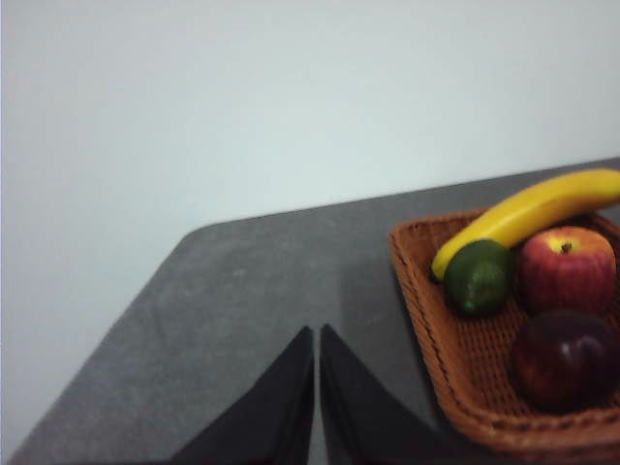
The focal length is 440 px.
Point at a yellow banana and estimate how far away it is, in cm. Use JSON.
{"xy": [528, 212], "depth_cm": 41.1}
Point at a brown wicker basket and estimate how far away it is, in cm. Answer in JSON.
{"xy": [455, 383], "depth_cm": 25.3}
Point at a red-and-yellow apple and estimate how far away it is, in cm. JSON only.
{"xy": [567, 268], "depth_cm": 32.5}
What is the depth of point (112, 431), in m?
0.352
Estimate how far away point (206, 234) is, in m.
0.741
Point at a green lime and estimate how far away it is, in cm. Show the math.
Pixel: (477, 276)
Edge pixels: (477, 241), (477, 315)
Span in the image = 315 - 241 = 74 px
Physical span ≈ 6.4 cm
Distance = focal length * physical span / span in the image = 440 * 6.4 / 74 = 38.1 cm
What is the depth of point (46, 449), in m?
0.345
